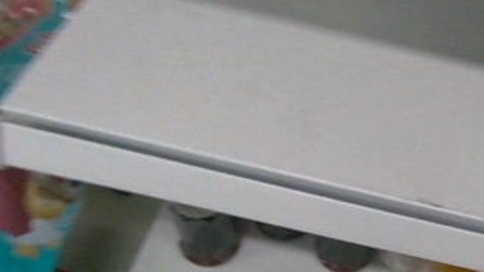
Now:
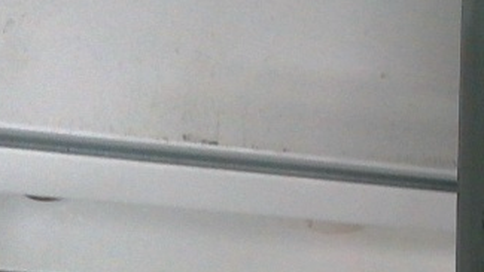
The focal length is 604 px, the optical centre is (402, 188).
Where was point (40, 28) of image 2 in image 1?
[323, 119]
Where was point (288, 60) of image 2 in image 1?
out of view
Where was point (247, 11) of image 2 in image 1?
[458, 123]
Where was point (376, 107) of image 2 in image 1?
out of view
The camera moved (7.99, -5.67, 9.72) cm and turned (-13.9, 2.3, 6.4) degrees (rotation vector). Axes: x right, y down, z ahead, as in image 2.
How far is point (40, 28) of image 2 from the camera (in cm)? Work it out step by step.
Same point in image 1: (323, 119)
Lens distortion: small
Without the rotation = (323, 119) rotated by (13.9, -2.3, -6.4) degrees = (277, -26)
Shift in x = 277 - 40 = 237 px
Pixels from centre = 277 - 402 = -125 px
Depth = (focal length · move right - pixels from centre · move ahead) / shift = (604 · 7.99 - (-125) · 9.72) / 237 = (4825.96 - (-1215)) / 237 = 6040.96 / 237 = 25.5 cm
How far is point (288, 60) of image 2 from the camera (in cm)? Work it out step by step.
Same point in image 1: out of view, so can't triangulate
Estimated depth ≈ 26.3 cm
